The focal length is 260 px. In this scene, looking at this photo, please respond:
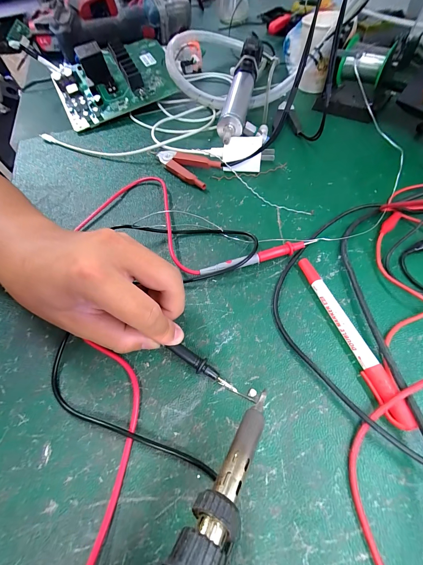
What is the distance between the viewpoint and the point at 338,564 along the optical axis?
13.6 centimetres

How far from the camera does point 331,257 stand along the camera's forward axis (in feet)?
0.794

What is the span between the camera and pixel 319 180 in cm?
30.5

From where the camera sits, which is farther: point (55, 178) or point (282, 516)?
point (55, 178)

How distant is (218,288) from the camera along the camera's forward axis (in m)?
0.232

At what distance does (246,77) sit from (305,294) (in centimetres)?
32.1

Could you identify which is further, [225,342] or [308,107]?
[308,107]

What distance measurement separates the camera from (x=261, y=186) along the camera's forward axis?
30.6 centimetres

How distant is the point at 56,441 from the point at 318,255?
0.837 feet

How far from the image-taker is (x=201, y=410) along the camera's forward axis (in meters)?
0.179

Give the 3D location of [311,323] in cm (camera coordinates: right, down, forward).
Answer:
(8.1, 3.3, 20.9)

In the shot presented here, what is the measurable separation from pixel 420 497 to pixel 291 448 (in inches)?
2.88

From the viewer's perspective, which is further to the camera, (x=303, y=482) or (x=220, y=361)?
(x=220, y=361)

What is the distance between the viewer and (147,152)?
345mm

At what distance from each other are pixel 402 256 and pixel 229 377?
19.2 centimetres

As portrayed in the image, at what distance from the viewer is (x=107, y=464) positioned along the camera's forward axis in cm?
16.6

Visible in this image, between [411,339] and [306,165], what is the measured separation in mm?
228

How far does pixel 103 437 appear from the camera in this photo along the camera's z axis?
174 millimetres

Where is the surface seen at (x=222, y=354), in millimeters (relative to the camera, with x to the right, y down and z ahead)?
(9, 55, 199)

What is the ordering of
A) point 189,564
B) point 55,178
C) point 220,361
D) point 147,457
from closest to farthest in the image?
point 189,564 → point 147,457 → point 220,361 → point 55,178

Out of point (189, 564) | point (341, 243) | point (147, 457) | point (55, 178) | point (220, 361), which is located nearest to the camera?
point (189, 564)

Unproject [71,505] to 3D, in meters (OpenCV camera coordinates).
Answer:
(-0.084, 0.134, 0.156)

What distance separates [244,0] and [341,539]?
35.10 inches
